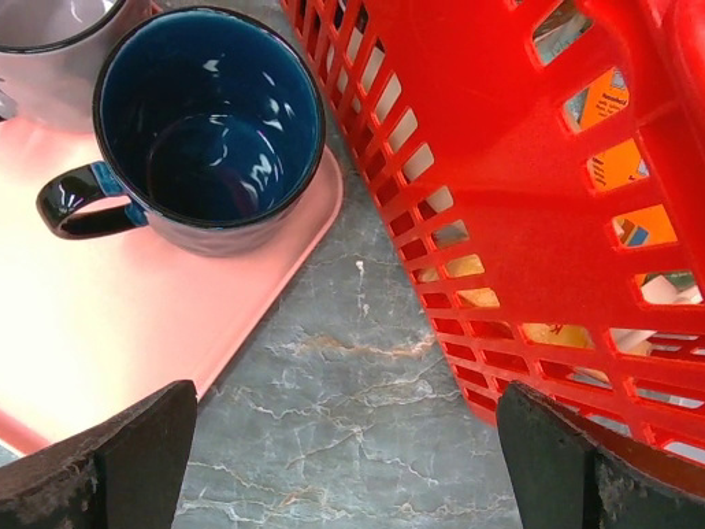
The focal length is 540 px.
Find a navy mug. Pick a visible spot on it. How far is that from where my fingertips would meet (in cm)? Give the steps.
Where the fingertips would meet: at (344, 394), depth ≈ 14.9 cm
Navy mug: at (210, 110), depth ≈ 27.5 cm
Forward = object depth − fingertip depth = 27.5 − 14.9 = 12.6 cm
Right of the fingertips ≈ -7.1 cm
Down from the fingertips ≈ -13.1 cm
Distance = √(forward² + right² + down²) = √(12.6² + (-7.1)² + (-13.1)²) = 19.5 cm
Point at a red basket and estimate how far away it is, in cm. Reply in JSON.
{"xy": [444, 96], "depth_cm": 17.8}
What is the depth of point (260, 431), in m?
0.29
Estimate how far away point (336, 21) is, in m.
0.24
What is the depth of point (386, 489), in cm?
31.1
